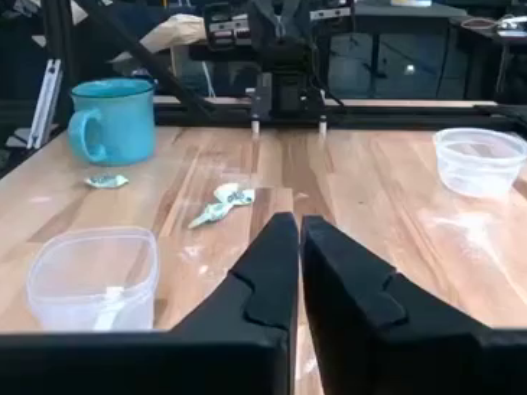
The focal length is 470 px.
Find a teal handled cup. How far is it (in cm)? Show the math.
Location: (111, 127)
Endpoints: (71, 121), (153, 121)
Span in the image = 153 - 71 = 82 px
True span: about 10.8 cm
Distance = focal length * true span / span in the image = 470 * 10.8 / 82 = 61.9 cm
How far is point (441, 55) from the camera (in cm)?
335.1
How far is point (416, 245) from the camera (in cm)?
44.4
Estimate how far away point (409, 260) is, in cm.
42.1
